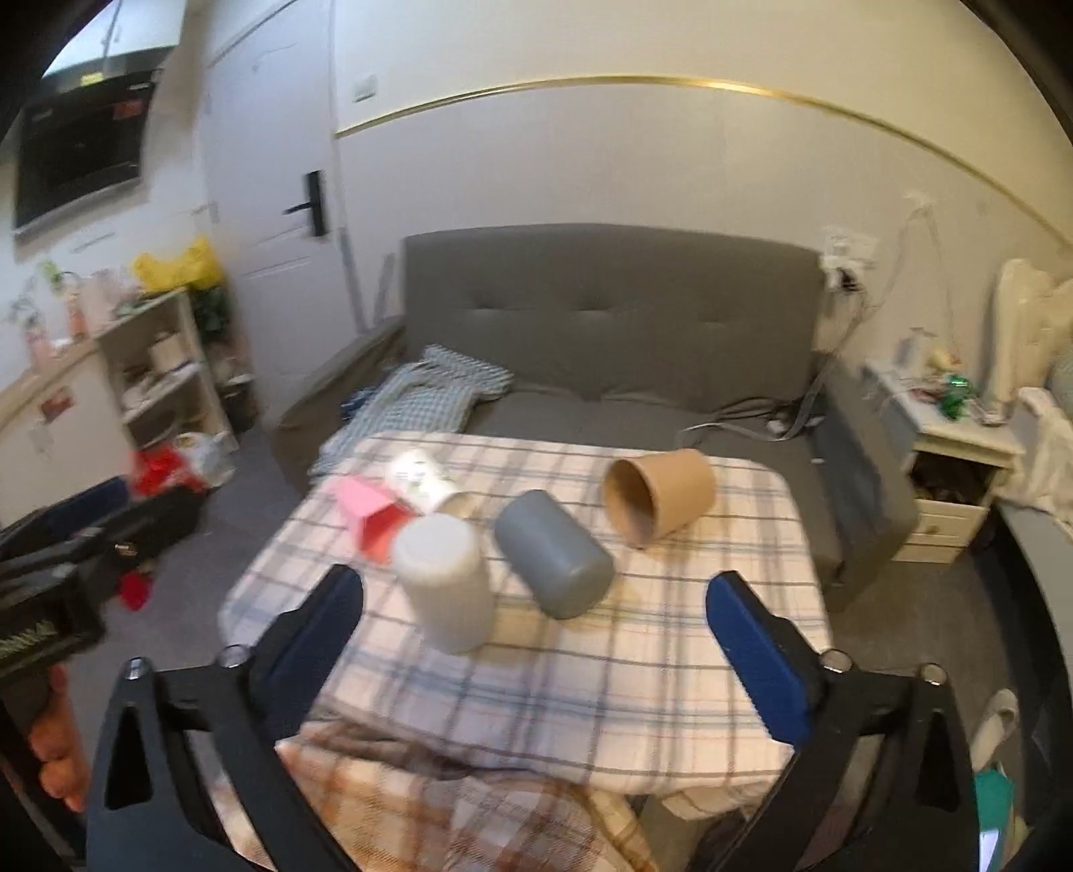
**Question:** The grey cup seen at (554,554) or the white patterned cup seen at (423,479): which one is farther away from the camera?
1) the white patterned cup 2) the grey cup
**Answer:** 1)

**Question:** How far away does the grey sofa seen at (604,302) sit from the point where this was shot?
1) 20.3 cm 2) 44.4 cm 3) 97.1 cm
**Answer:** 3)

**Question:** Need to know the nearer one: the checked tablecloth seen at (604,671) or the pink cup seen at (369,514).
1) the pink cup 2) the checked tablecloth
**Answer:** 2)

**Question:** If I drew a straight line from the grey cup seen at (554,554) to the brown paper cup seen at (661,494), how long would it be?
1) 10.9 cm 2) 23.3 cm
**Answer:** 1)

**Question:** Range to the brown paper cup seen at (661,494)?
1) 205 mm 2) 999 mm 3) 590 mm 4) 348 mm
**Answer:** 4)

